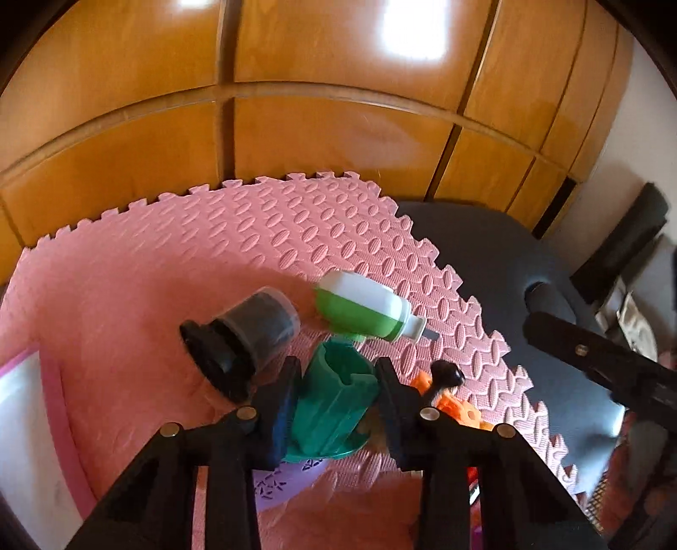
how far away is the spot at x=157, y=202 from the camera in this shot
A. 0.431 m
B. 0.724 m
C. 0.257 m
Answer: C
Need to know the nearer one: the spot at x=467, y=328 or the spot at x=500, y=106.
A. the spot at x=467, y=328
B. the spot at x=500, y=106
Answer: A
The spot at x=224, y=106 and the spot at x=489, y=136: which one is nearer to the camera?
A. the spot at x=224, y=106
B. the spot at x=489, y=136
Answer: A
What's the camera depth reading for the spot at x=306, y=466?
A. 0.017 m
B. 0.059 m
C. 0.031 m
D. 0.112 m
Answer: D
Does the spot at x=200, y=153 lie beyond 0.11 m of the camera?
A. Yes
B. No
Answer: A
